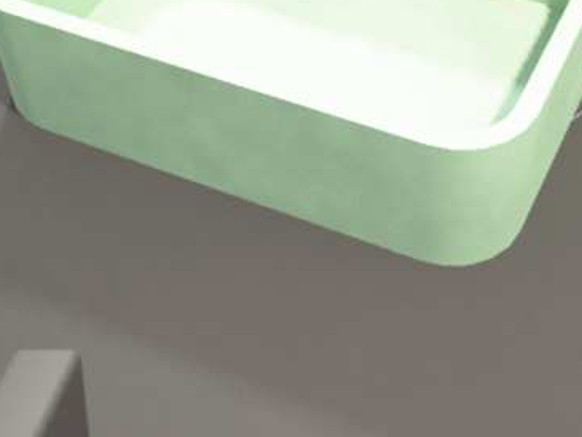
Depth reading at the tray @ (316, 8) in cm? 39.5
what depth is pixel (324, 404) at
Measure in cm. 29.4
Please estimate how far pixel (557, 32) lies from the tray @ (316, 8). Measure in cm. 11.0
